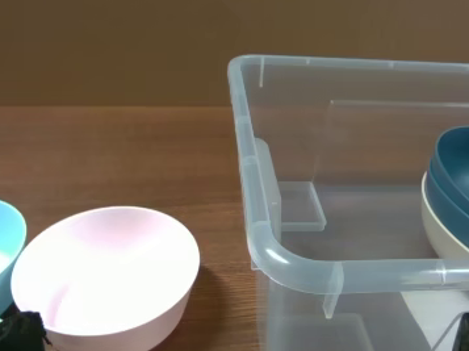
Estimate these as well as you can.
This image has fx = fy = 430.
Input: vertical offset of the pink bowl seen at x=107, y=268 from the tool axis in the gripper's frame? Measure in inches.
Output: 5.2 inches down
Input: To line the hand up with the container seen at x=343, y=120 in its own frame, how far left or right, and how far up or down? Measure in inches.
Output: 3.5 inches to the right, 2.1 inches down
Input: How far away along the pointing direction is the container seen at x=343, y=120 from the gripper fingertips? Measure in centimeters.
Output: 32.4 centimeters
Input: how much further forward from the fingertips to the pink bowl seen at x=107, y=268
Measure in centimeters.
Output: 19.5 centimeters
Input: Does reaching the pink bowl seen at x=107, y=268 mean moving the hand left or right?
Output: left
